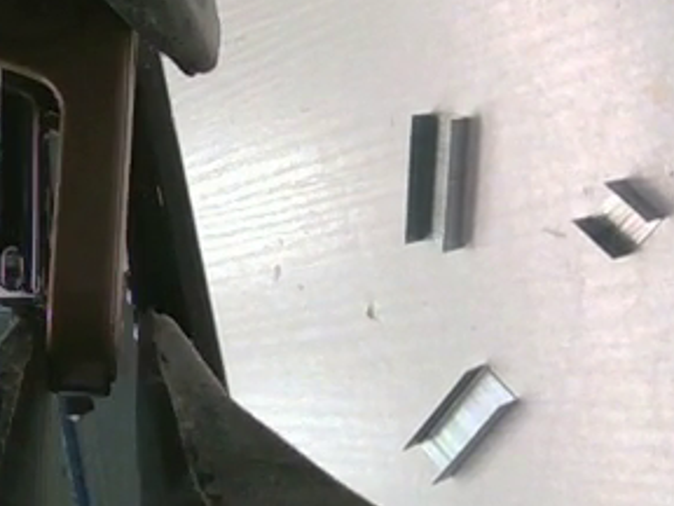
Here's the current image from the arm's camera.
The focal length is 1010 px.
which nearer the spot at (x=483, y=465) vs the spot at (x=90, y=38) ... the spot at (x=90, y=38)
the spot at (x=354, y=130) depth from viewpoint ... 300 millimetres
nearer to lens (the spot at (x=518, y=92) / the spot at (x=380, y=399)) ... the spot at (x=518, y=92)
